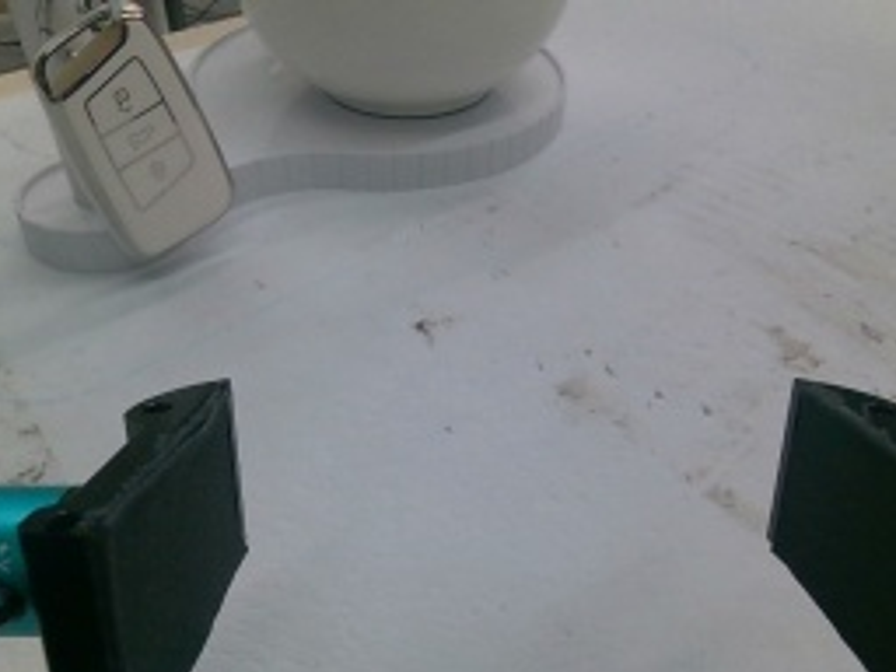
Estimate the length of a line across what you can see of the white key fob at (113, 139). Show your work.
True size ≈ 4.3 cm
Opposite edges: (65, 164), (193, 99)
Apparent size = √((193 − 65)² + (164 − 99)²) = 144 px
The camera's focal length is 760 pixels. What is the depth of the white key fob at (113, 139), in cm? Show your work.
Depth = focal length × true size ÷ apparent size = 760 × 4.3 ÷ 144 = 22.7 cm
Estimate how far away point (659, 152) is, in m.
0.329
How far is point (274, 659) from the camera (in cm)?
16.2
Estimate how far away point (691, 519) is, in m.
0.192
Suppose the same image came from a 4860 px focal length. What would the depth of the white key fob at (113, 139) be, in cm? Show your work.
Depth = focal length × true size ÷ apparent size = 4860 × 4.3 ÷ 144 = 145.1 cm
